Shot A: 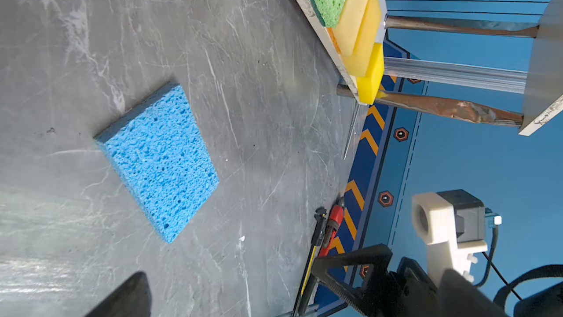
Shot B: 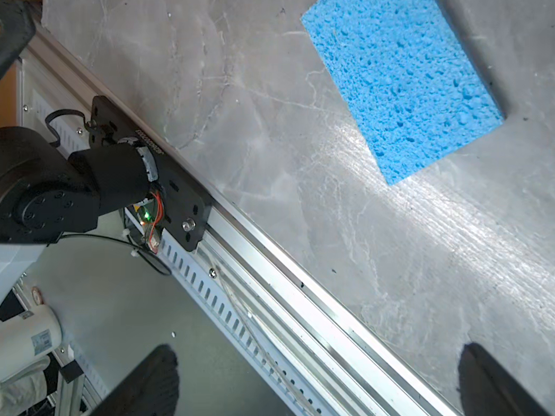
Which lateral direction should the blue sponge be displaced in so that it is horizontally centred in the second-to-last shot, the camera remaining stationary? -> Right.
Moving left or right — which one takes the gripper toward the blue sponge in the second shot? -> Right.
